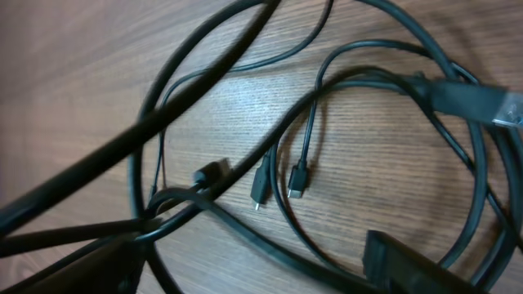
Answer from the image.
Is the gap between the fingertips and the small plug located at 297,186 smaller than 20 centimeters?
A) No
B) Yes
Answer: B)
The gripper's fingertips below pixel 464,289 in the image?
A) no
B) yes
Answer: A)
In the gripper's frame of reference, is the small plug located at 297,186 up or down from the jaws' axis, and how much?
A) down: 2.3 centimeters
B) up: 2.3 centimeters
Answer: A)
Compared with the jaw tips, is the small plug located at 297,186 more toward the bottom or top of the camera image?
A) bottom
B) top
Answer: B)
